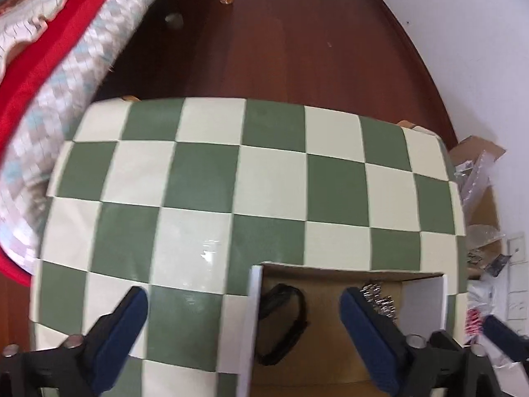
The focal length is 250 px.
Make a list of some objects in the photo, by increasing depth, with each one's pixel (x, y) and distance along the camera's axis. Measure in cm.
- black wristband: [279, 295], 20.9 cm
- silver metal chain: [384, 305], 22.7 cm

